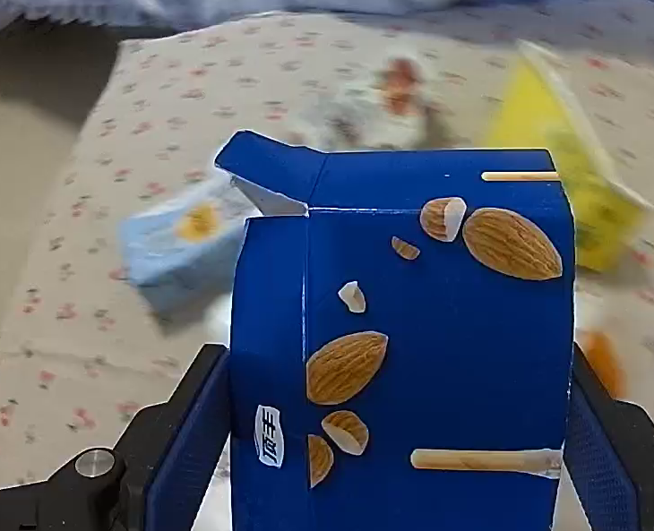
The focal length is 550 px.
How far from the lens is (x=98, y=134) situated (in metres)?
0.417

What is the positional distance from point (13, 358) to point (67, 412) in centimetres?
7.0

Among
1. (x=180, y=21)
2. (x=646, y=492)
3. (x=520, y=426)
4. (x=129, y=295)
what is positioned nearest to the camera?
(x=646, y=492)

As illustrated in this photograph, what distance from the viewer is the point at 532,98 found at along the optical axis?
26.2 cm

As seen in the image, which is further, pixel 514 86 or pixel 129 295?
pixel 129 295

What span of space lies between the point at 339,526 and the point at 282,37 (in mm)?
392

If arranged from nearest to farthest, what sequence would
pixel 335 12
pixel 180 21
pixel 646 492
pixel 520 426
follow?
pixel 646 492 < pixel 520 426 < pixel 335 12 < pixel 180 21

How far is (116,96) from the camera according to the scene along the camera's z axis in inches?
17.28

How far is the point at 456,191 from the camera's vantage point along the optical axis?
0.099 metres

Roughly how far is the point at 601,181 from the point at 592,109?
12.6cm

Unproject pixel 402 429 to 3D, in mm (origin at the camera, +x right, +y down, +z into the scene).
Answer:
(14, 31, 100)

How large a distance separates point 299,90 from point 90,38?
3.170 ft

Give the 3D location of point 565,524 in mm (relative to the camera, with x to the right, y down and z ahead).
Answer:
(99, 116, 206)

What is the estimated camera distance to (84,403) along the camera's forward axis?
28.3 cm

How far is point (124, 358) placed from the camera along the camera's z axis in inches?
11.51

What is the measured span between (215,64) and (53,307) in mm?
225

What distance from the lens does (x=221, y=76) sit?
0.405 meters

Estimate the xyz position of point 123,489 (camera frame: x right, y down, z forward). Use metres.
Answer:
(-0.032, 0.035, 0.077)

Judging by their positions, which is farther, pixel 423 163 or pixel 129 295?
pixel 129 295

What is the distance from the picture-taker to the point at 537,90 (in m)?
0.258

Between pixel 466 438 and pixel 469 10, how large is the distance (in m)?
0.382

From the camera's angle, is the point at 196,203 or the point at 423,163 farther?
the point at 196,203

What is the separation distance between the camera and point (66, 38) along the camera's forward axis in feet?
3.692
